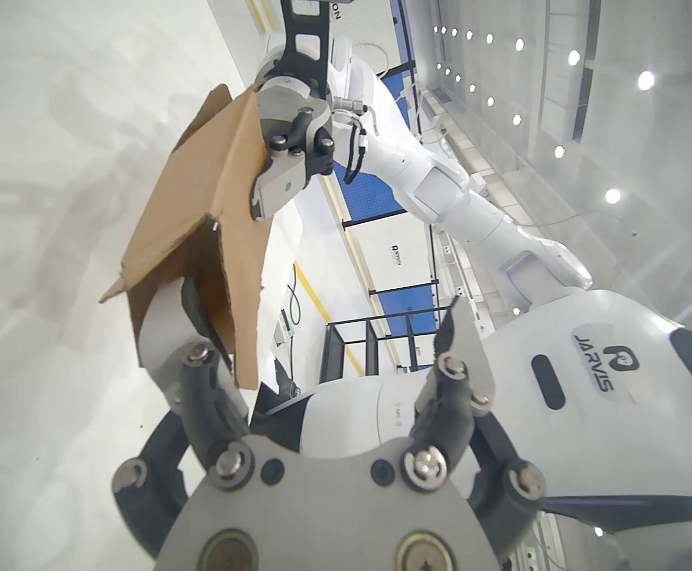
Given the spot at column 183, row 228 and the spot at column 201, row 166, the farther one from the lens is the spot at column 201, row 166.
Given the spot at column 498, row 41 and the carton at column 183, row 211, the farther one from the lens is the spot at column 498, row 41.
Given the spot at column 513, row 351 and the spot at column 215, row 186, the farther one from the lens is the spot at column 513, row 351.
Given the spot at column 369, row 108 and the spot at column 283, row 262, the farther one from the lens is the spot at column 283, row 262.
